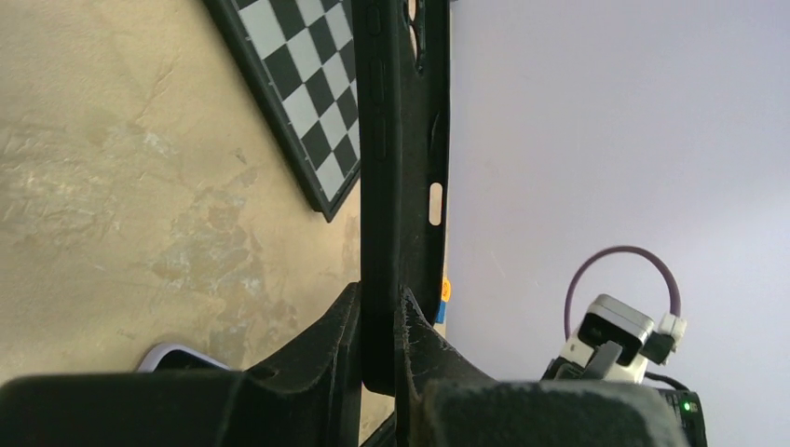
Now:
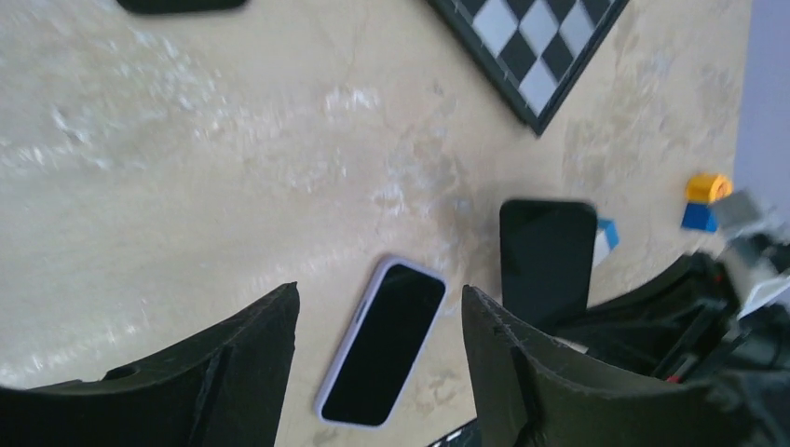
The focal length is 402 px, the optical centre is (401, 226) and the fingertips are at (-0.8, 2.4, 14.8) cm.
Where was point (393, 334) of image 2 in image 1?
out of view
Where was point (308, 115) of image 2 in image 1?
[78, 145]
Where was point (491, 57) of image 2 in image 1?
[296, 137]
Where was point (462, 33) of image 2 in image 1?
[272, 106]
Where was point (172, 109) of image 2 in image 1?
out of view
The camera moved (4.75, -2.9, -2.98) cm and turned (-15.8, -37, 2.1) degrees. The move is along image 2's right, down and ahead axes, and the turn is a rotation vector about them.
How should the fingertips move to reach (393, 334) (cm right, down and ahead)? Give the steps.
Match in image 1: out of view, so can't triangulate
Depth by eye ≈ 34.6 cm
Right of the camera = (x − centre x) × depth ÷ focal length = (393 − 401) × 34.6 ÷ 402 = -0.7 cm
Down from the camera = (y − centre y) × depth ÷ focal length = (334 − 226) × 34.6 ÷ 402 = 9.3 cm
Offset = (right, down, depth) − fingertips = (-0.7, 9.3, 34.6) − (-0.8, 2.4, 14.8) = (0.1, 6.9, 19.8) cm
Would closing now pinch that exact spot? no
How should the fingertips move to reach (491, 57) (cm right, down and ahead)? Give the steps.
Match in image 1: (296, 137)
Lens distortion: small
With the camera's turn undone = (296, 137) rotated by (15.8, 37, -2.1) degrees = (565, -2)
Parallax in x = 565 − 491 = 74 px
Pixels from centre = 565 − 401 = 164 px
Depth = (focal length × move right − pixels from centre × move ahead) ÷ parallax = (402 × 4.75 − 164 × (-2.98)) ÷ 74 = (1909.5 − (-488.72)) ÷ 74 = 2398.22 ÷ 74 = 32.4 cm
Right of the camera ≈ 7.3 cm
Down from the camera ≈ -13.8 cm
Offset = (right, down, depth) − fingertips = (7.3, -13.8, 32.4) − (-0.8, 2.4, 14.8) = (8.1, -16.2, 17.6) cm
Would closing now pinch that exact spot? no
